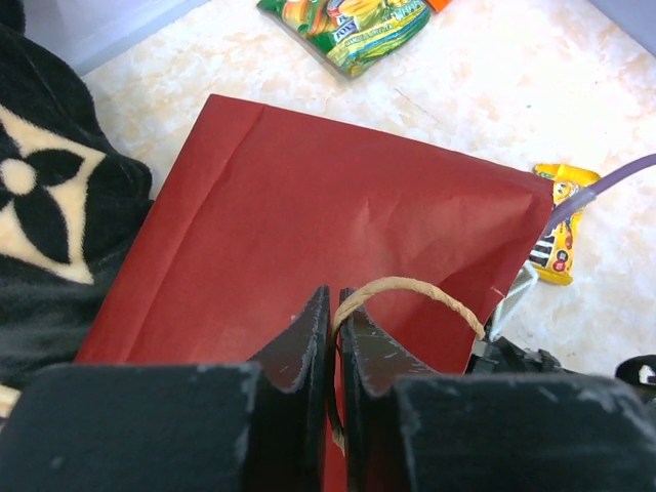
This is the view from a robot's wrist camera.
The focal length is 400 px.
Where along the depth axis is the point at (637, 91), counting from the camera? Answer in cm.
Approx. 45.9 centimeters.
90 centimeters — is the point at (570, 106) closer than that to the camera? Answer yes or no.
Yes.
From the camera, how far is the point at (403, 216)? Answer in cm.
Approx. 24.8 centimeters.
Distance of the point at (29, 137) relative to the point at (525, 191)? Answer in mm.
Approx. 326 millimeters.
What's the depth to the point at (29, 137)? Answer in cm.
Approx. 27.5 centimeters.
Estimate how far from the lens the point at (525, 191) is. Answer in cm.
Approx. 22.5 centimeters.
